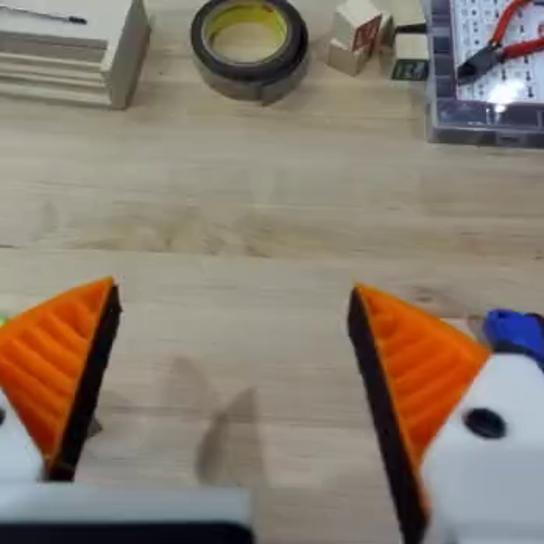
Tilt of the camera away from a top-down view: 22 degrees
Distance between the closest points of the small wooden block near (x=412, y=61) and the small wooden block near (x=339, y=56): 2.1 cm
